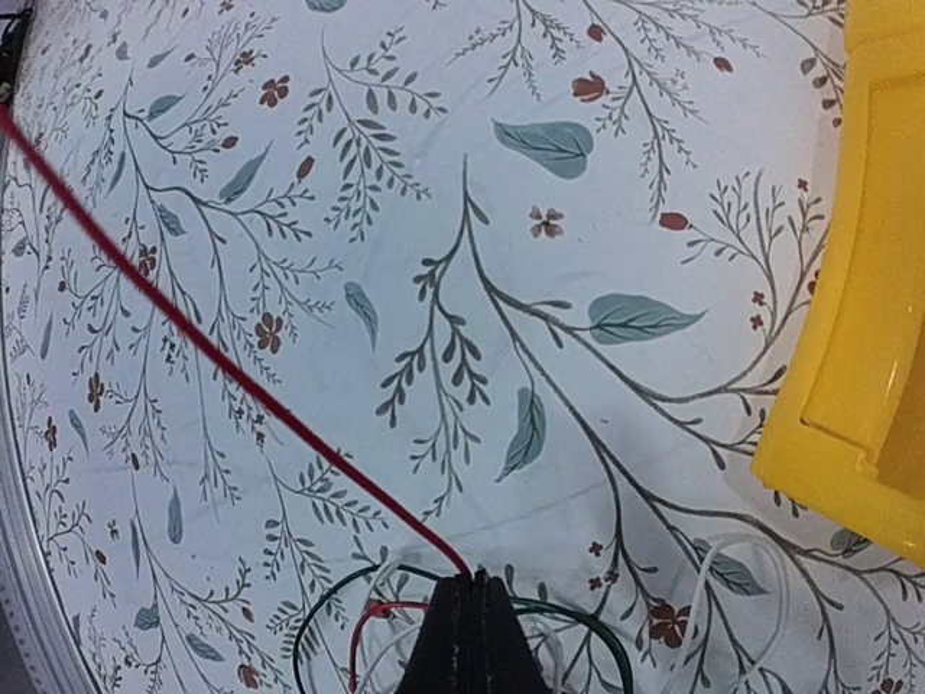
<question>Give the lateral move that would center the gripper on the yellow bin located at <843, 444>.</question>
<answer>Right by 73 millimeters.</answer>
